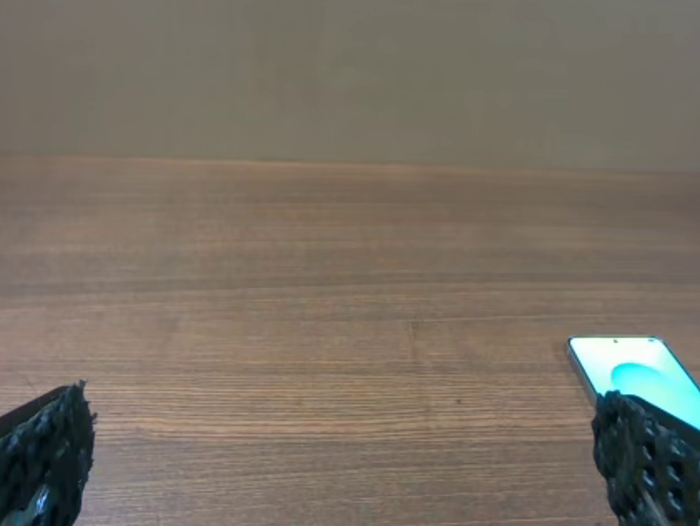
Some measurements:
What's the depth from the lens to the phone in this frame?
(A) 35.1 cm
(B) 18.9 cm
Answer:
A
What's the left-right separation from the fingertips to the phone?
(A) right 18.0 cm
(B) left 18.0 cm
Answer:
A
